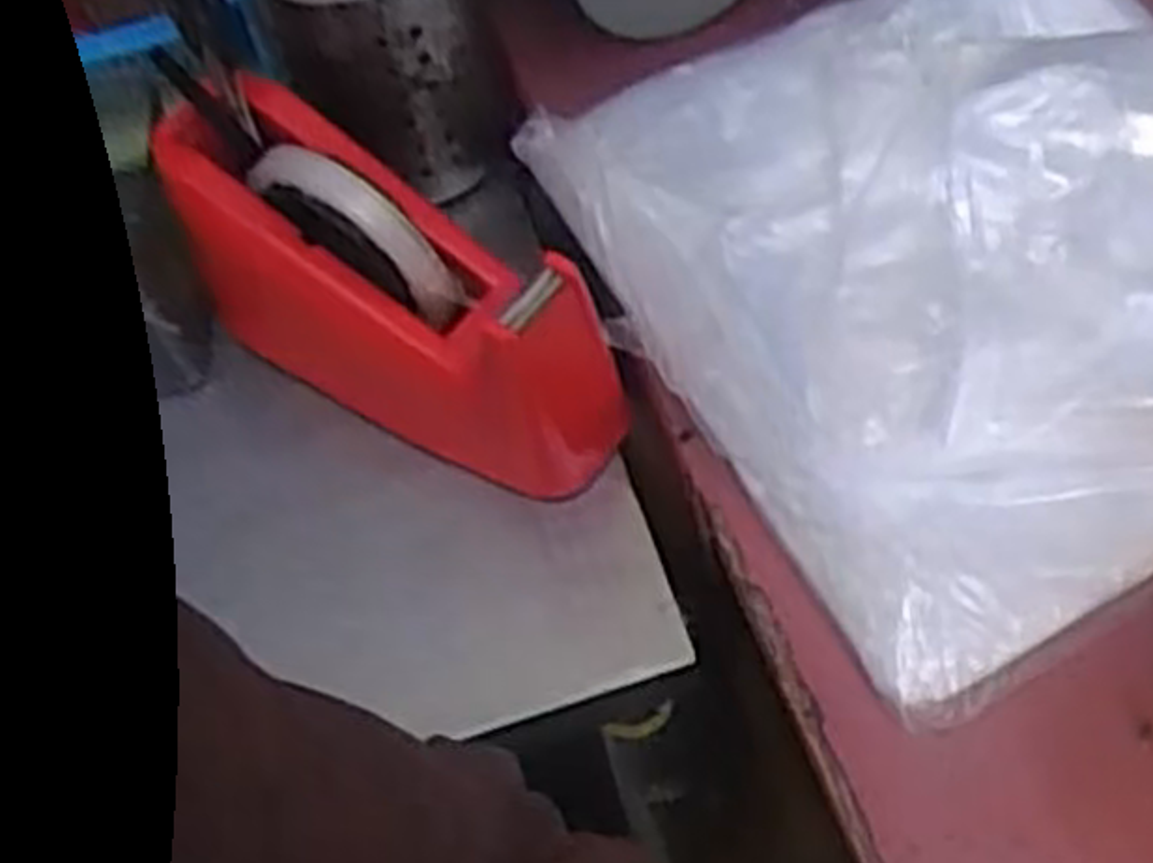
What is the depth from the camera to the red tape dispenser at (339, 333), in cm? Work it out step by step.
Edges: (150, 144), (626, 434)
Actual size across the line of sight ~ 23.2 cm
Size in pixels = sqrt((626 - 150)**2 + (434 - 144)**2) = 557 px
Focal length ~ 1480 px
Distance from the camera = focal length * actual size / size in pixels = 1480 * 23.2 / 557 = 61.6 cm
